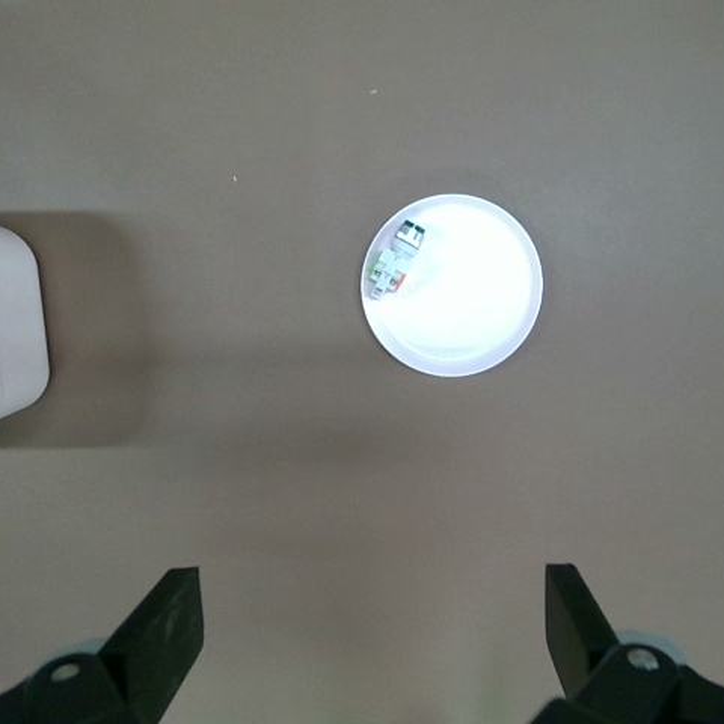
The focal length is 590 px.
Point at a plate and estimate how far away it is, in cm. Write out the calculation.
Pixel: (463, 308)
Edges: (361, 285), (542, 285)
Size in pixels = 542 - 361 = 181 px
True size ~ 18.6 cm
Distance = focal length * true size / size in pixels = 590 * 18.6 / 181 = 60.6 cm
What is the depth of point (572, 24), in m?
0.570
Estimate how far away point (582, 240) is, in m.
0.601
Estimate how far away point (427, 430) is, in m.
0.636
